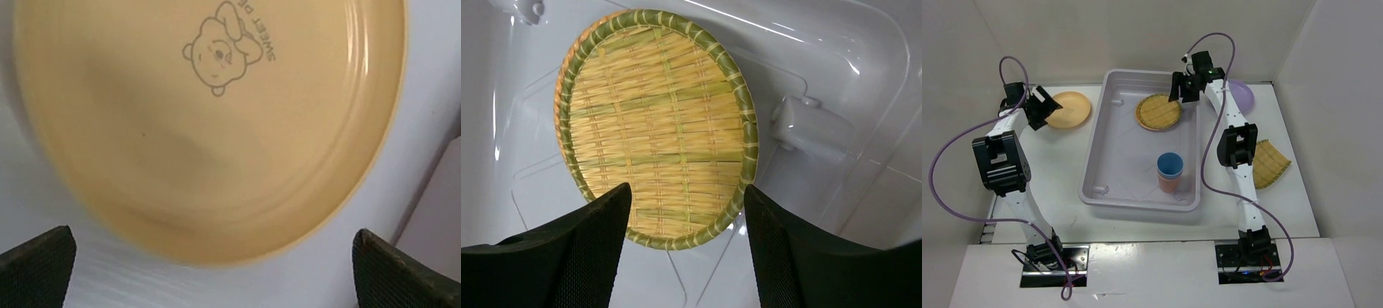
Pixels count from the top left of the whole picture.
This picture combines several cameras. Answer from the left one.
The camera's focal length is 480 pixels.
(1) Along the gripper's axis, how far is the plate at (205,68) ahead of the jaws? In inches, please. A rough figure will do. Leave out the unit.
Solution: 4
